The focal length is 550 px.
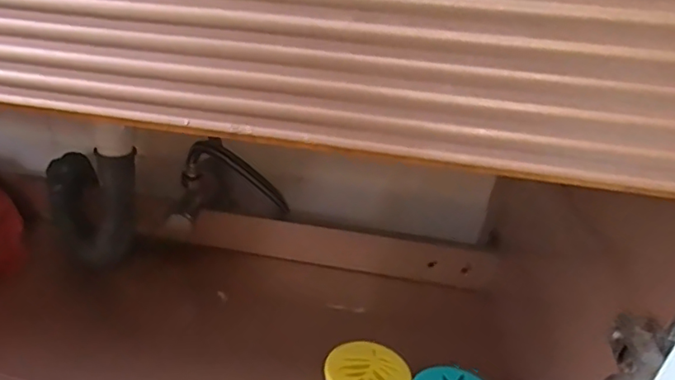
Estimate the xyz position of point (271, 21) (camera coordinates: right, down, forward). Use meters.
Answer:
(-0.022, -0.053, 0.181)

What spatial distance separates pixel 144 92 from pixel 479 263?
49.9 centimetres

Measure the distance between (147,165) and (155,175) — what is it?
1.7cm

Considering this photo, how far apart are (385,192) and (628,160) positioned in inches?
21.15

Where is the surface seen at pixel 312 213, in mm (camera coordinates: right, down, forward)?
(-37, 32, 747)

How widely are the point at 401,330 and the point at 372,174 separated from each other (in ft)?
0.760

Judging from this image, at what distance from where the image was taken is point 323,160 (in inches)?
28.58

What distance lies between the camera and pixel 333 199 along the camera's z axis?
74.1cm

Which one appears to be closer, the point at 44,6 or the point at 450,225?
the point at 44,6

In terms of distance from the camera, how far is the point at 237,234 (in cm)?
60.8

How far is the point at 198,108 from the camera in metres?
0.194

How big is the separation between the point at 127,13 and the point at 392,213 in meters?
0.576

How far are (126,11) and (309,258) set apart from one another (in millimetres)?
474

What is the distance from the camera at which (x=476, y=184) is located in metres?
0.707

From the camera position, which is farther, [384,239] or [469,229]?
[469,229]

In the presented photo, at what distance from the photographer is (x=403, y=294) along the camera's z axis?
1.992ft

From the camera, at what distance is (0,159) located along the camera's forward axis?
73.6 centimetres

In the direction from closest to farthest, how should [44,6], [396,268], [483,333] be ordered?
[44,6]
[483,333]
[396,268]

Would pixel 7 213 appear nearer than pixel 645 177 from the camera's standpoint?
No

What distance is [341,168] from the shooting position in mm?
729

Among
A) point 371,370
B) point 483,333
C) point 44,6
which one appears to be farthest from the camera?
point 483,333

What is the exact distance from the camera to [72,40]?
191mm

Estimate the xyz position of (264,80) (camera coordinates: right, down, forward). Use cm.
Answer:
(-2.6, -3.7, 19.0)
